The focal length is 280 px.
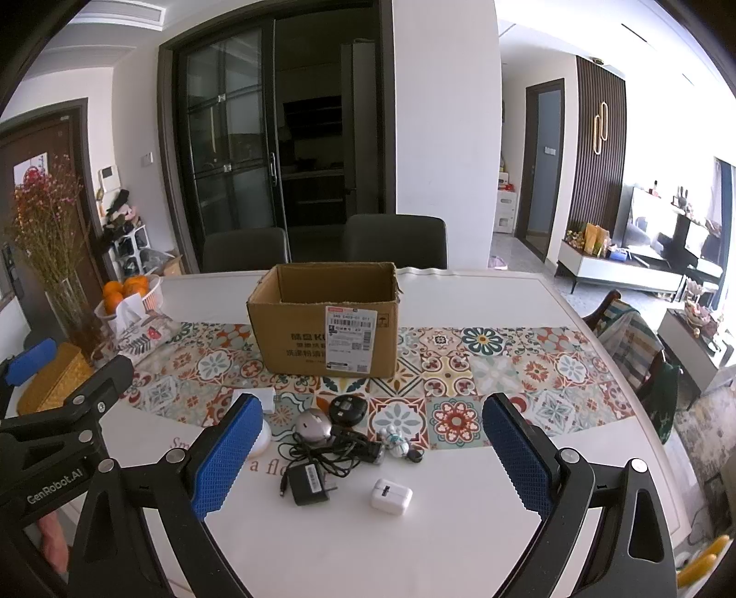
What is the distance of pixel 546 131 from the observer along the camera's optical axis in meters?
2.499

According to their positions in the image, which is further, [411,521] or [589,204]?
[589,204]

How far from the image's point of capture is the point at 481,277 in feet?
2.614

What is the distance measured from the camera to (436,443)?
0.373 m

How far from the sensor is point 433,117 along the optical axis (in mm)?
1220

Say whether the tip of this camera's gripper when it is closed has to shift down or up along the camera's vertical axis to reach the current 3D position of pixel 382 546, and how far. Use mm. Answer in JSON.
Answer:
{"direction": "down", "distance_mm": 233}

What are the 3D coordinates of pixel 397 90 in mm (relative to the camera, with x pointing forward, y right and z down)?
(1142, 135, -1196)

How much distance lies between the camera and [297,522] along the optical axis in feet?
0.908

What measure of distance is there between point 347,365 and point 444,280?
445 mm

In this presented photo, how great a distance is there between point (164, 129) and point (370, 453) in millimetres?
2180

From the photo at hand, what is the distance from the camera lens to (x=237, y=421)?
89 millimetres

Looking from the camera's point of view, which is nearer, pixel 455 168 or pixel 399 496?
pixel 399 496

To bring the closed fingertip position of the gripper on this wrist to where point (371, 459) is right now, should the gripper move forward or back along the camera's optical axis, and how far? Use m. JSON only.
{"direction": "forward", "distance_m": 0.212}

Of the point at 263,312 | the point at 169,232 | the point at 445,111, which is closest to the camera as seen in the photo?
the point at 263,312

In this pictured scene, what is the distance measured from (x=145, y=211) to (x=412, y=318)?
2.170 metres

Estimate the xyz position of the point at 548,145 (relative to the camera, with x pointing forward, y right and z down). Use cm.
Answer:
(259.6, 224.1, -217.7)

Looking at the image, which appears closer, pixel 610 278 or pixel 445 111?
pixel 445 111

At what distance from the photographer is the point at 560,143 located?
1.975m

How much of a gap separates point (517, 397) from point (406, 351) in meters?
0.228

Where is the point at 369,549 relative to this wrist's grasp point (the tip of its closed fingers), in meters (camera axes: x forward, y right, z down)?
(0.121, -0.005, 0.235)

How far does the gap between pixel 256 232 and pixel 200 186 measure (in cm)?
121.8

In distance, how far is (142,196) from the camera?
1.459 metres

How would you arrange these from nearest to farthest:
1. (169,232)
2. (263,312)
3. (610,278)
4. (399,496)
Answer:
(399,496) → (263,312) → (169,232) → (610,278)

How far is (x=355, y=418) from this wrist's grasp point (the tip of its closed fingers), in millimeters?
286

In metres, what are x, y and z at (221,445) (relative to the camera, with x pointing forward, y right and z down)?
(0.076, -0.048, 0.041)

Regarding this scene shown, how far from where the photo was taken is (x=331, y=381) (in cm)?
48.1

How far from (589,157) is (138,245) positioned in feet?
12.815
